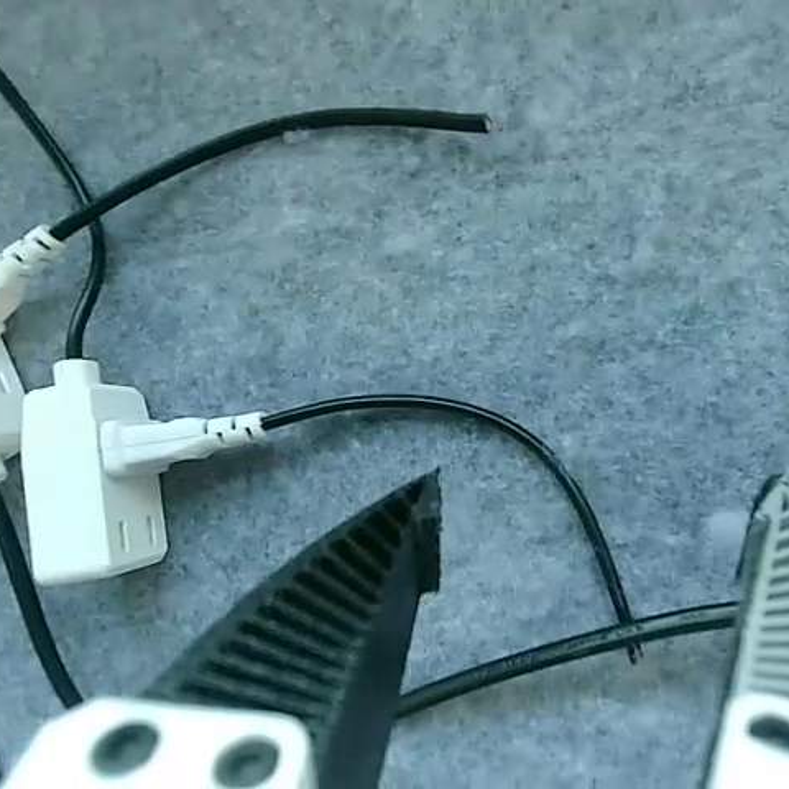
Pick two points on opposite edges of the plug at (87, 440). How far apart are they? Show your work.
True size ≈ 5.7 cm
Opposite edges: (79, 360), (101, 578)
Size in the image = √((101 − 79)² + (578 − 360)²) = 219 px
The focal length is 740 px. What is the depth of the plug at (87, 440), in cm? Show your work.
Depth = focal length × true size ÷ size in the image = 740 × 5.7 ÷ 219 = 19.3 cm
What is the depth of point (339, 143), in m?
0.205
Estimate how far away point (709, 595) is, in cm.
17.2
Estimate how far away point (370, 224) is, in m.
0.201
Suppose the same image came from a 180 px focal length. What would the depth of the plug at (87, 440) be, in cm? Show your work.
Depth = focal length × true size ÷ size in the image = 180 × 5.7 ÷ 219 = 4.7 cm
